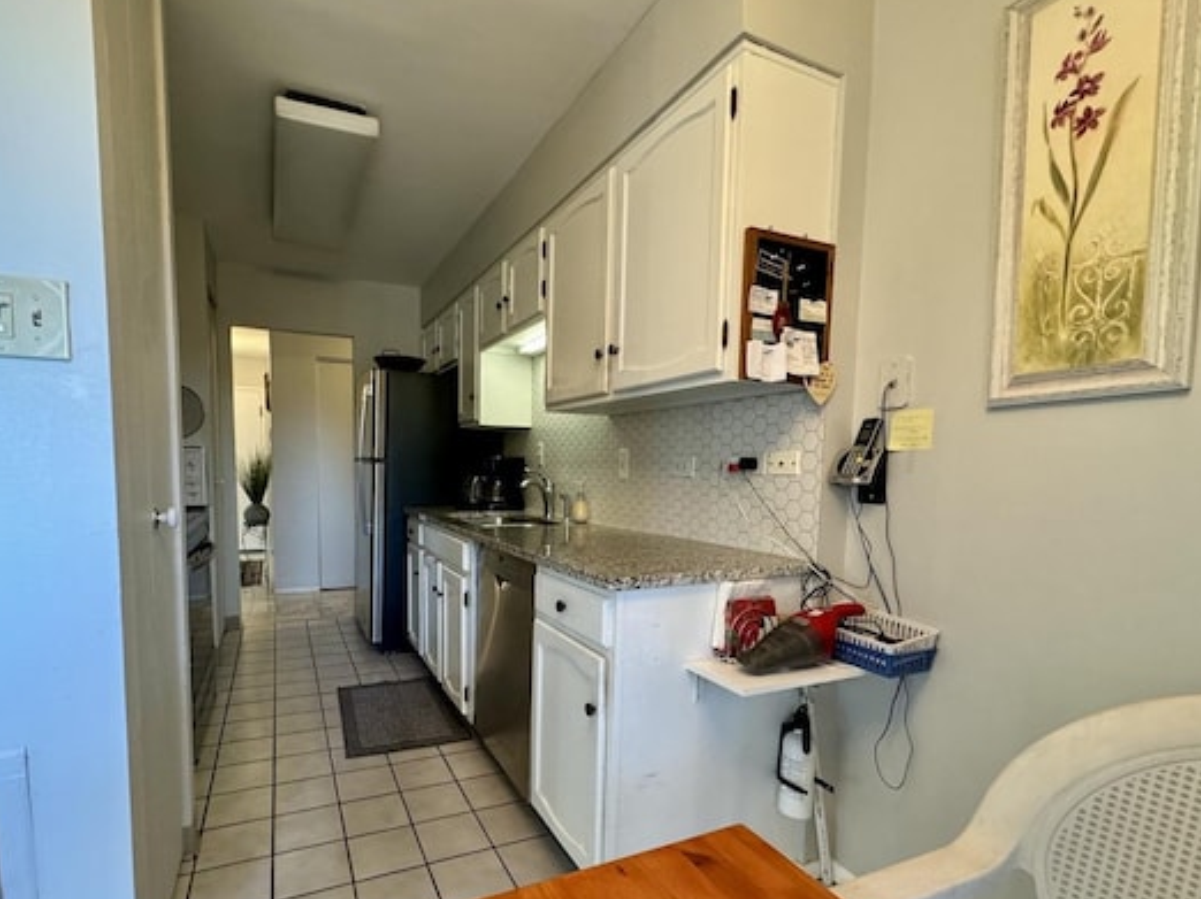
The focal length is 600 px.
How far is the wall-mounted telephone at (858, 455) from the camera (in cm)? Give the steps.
Edges: (881, 417), (840, 486)
True size across the line of sight ≈ 21.3 cm
Size in pixels = sqrt((881 - 840)^2 + (486 - 417)^2) = 80 px
Depth = focal length * true size / size in pixels = 600 * 21.3 / 80 = 159.8 cm
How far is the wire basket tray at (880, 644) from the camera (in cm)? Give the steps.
Edges: (837, 630), (936, 657)
True size across the line of sight ≈ 25.4 cm
Size in pixels = sqrt((936 - 837)^2 + (657 - 630)^2) = 103 px
Depth = focal length * true size / size in pixels = 600 * 25.4 / 103 = 148.0 cm
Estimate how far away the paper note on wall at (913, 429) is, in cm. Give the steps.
Edges: (886, 429), (934, 429)
True size across the line of sight ≈ 12.0 cm
Size in pixels = 934 - 886 = 48 px
Depth = focal length * true size / size in pixels = 600 * 12.0 / 48 = 150.0 cm
